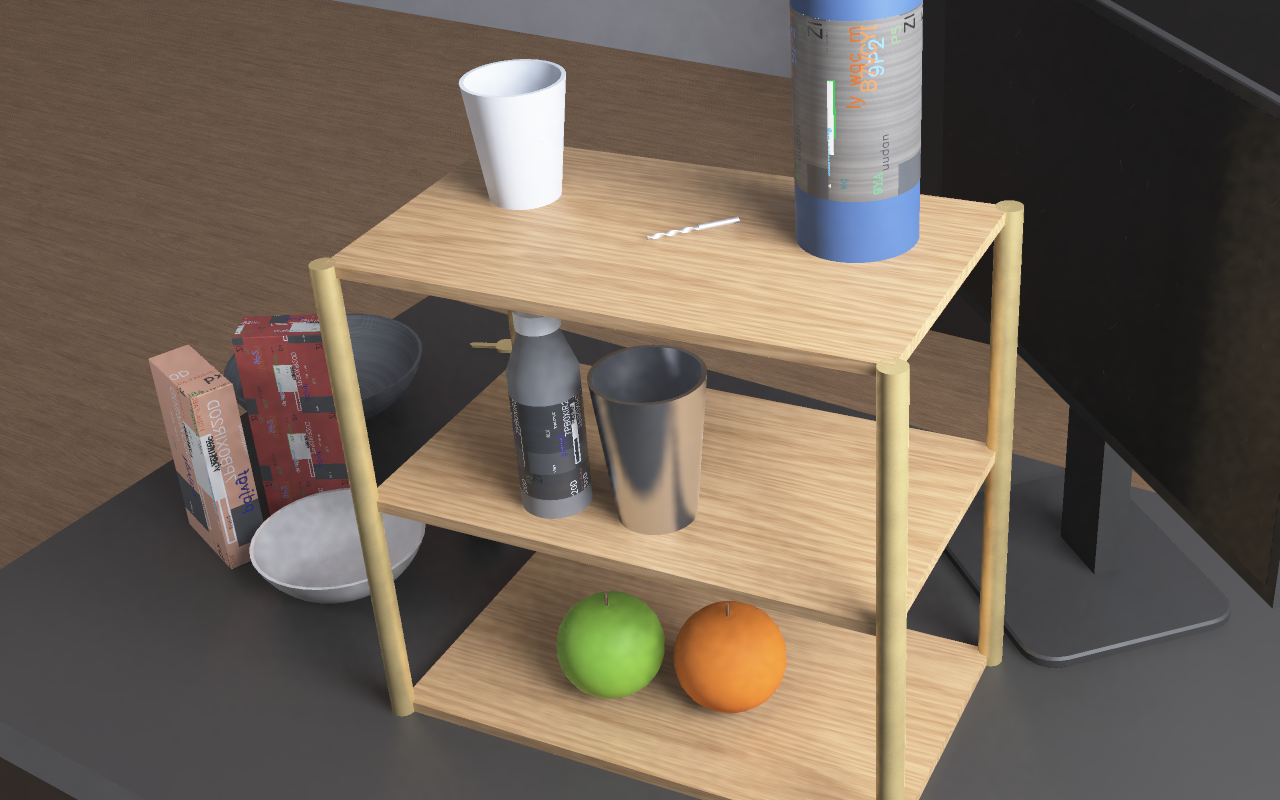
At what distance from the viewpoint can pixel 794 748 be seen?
1190mm

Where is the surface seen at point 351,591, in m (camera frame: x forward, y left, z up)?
(1.342, 0.226, -0.150)

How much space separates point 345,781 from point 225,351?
2583mm

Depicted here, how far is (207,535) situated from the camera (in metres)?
1.460

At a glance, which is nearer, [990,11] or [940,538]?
[940,538]

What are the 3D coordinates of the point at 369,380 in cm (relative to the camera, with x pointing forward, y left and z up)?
(168.5, 26.6, 1.9)

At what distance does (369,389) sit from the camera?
1.672 m

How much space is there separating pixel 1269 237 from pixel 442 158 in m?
3.666

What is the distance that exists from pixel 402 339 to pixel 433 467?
19.66 inches

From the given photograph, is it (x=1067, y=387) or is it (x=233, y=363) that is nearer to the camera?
(x=1067, y=387)

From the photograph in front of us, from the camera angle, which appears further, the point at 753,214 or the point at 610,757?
the point at 610,757

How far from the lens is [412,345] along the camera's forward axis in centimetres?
166.4

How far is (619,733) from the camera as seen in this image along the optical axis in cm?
121.5

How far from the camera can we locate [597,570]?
4.540 feet

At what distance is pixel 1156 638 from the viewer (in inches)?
49.79

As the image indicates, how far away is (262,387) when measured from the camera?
141.0 cm

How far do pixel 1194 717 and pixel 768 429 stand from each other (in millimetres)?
360
